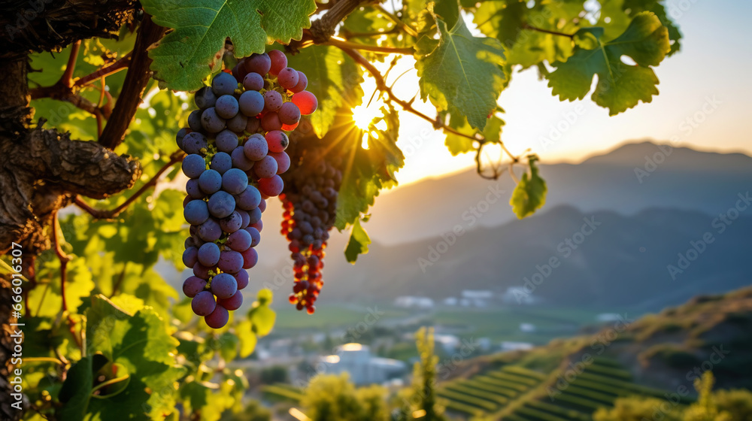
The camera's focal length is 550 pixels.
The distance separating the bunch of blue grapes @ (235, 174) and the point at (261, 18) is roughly 0.105 meters.
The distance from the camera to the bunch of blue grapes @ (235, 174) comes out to 0.335 meters.
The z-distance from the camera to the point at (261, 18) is 0.355 meters.
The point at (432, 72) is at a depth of 0.426 meters.
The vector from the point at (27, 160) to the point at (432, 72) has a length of 0.319 meters.
